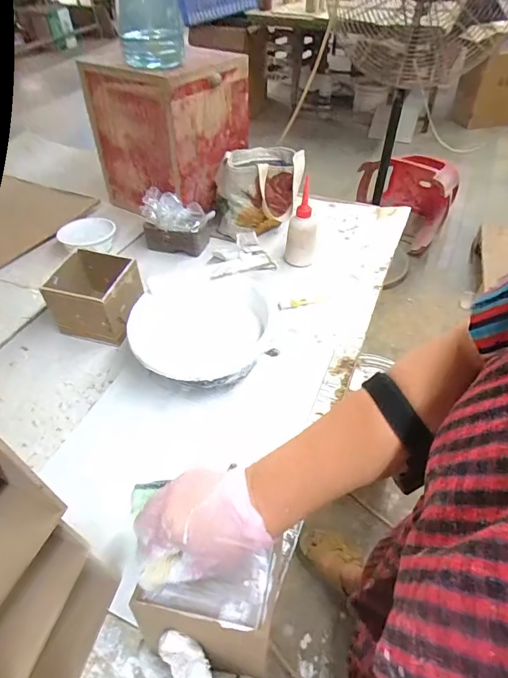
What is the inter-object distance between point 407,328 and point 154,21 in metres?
1.325

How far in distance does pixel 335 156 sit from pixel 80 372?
240.2 cm

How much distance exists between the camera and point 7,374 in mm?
665

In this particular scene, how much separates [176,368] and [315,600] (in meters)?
0.810

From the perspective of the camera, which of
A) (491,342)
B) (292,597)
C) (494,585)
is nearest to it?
(494,585)

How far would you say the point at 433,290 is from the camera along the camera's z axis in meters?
1.797

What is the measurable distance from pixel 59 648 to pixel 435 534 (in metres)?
0.401

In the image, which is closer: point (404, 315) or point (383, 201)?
point (404, 315)

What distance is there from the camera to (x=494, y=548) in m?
0.159

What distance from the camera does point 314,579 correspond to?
104.7 centimetres

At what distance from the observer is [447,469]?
8.46 inches

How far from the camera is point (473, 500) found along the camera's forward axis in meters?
0.192

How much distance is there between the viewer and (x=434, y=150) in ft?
8.182

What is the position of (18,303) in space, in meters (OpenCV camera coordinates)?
(-0.434, -0.066, 0.761)

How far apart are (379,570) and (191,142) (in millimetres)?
797

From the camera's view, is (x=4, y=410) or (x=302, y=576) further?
(x=302, y=576)

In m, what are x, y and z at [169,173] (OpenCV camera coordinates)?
(-0.174, -0.340, 0.850)

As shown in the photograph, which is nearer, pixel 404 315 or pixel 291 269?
pixel 291 269

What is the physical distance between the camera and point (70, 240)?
2.744 feet

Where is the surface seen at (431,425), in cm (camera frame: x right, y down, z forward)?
(12.6, 6.1, 29.3)

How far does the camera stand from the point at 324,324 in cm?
71.8

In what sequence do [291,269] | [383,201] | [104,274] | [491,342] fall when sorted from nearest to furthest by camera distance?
1. [491,342]
2. [104,274]
3. [291,269]
4. [383,201]

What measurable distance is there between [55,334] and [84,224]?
0.898 feet
